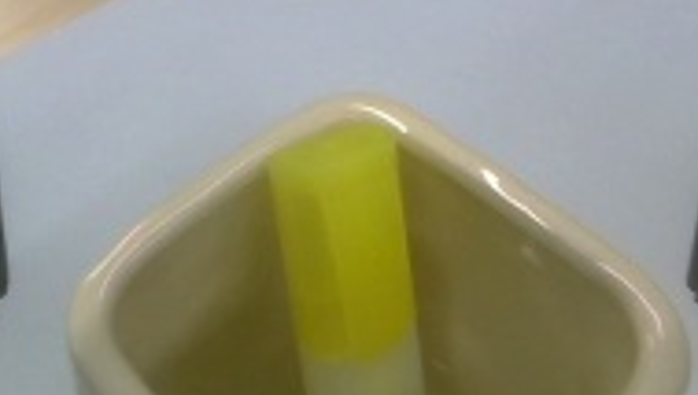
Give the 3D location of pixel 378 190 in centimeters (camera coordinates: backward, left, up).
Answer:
(-15.0, -0.5, 0.2)

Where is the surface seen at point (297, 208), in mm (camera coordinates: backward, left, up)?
(-145, 10, -2)

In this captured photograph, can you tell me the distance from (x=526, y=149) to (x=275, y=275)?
16.4 cm

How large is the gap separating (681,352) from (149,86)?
22.3 cm

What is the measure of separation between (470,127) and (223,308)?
0.173 metres

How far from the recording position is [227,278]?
6.25 inches

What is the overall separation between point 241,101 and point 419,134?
0.524 ft

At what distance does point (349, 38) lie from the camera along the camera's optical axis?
1.103ft

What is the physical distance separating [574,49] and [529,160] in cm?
7.3

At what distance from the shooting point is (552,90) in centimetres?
33.2

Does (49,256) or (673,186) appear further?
(673,186)

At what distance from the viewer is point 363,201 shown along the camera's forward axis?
14.8cm

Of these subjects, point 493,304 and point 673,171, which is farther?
point 673,171

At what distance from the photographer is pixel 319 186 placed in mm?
142

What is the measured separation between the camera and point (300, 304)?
0.154m

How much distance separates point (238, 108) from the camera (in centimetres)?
30.3

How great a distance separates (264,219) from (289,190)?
0.049ft

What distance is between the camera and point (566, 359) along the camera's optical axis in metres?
0.160

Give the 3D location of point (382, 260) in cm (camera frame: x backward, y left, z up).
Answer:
(-15.2, -0.6, -1.1)

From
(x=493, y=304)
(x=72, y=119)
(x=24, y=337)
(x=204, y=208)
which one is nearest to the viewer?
(x=204, y=208)

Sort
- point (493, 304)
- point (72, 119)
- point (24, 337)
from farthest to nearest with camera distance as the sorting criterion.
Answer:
point (72, 119) → point (24, 337) → point (493, 304)

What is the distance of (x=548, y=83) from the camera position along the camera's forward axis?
13.17 inches

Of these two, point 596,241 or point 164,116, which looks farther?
point 164,116
